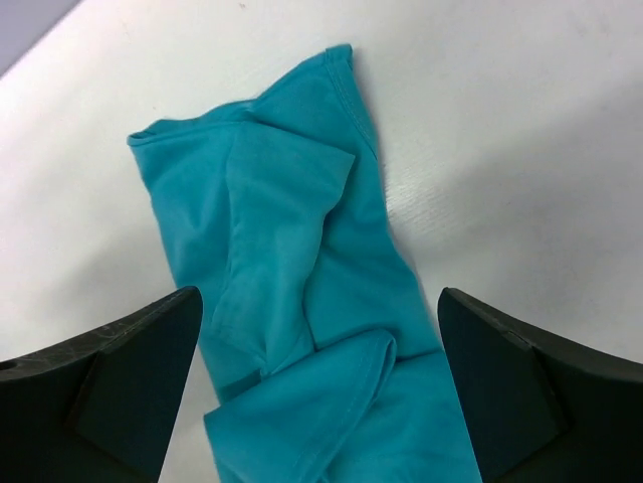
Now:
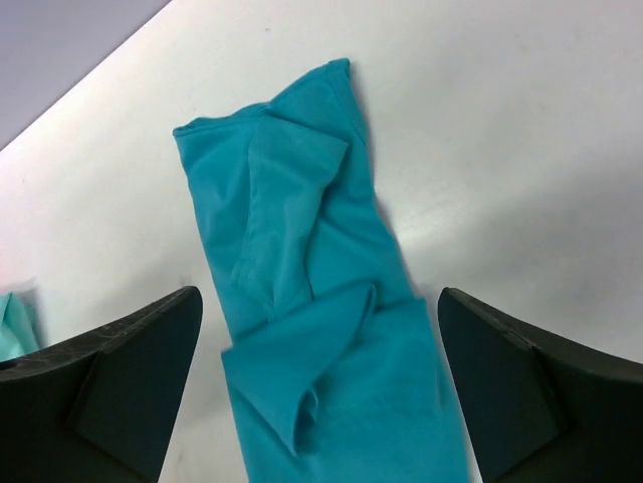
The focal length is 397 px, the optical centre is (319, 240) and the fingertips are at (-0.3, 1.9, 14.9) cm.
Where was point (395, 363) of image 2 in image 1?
[420, 431]
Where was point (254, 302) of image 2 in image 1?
[242, 353]
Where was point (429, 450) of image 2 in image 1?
out of view
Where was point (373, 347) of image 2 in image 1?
[392, 411]
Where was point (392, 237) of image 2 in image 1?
[413, 274]
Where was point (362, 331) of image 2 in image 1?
[379, 393]
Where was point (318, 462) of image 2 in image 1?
out of view
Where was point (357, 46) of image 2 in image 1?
[359, 28]
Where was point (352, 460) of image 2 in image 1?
out of view
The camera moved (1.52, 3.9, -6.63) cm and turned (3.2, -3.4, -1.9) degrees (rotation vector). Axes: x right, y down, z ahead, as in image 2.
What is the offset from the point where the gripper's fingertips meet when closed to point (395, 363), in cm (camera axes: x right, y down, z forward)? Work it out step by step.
Same point in image 1: (420, 431)
Lens distortion: small
With the camera's turn undone = (420, 431) rotated by (-3.2, 3.4, 1.9) degrees = (442, 467)
Parallax in y = 467 − 363 = 104 px
Pixels from centre = 467 − 240 = 227 px
Depth = (focal length × move down − pixels from centre × move ahead) ÷ parallax = (397 × 3.9 − 227 × (-6.63)) ÷ 104 = (1548.3 − (-1505.01)) ÷ 104 = 3053.31 ÷ 104 = 29.4 cm
Right of the camera = (x − centre x) × depth ÷ focal length = (395 − 319) × 29.4 ÷ 397 = 5.6 cm
Down from the camera = (y − centre y) × depth ÷ focal length = (363 − 240) × 29.4 ÷ 397 = 9.1 cm
From the fingertips = (right, down, depth) − fingertips = (5.6, 9.1, 29.4) − (-0.3, 1.9, 14.9) = (5.9, 7.2, 14.5) cm
If I closed now, would that point be between the fingertips? no
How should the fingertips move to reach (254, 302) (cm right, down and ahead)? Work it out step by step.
Same point in image 1: (242, 353)
Lens distortion: small
With the camera's turn undone = (242, 353) rotated by (-3.2, 3.4, 1.9) degrees = (261, 374)
Parallax in y = 374 − 302 = 72 px
Pixels from centre = 374 − 240 = 134 px
Depth = (focal length × move down − pixels from centre × move ahead) ÷ parallax = (397 × 3.9 − 134 × (-6.63)) ÷ 72 = (1548.3 − (-888.42)) ÷ 72 = 2436.72 ÷ 72 = 33.8 cm
Right of the camera = (x − centre x) × depth ÷ focal length = (254 − 319) × 33.8 ÷ 397 = -5.5 cm
Down from the camera = (y − centre y) × depth ÷ focal length = (302 − 240) × 33.8 ÷ 397 = 5.3 cm
From the fingertips = (right, down, depth) − fingertips = (-5.5, 5.3, 33.8) − (-0.3, 1.9, 14.9) = (-5.2, 3.4, 18.9) cm
If I closed now, would that point be between the fingertips? no
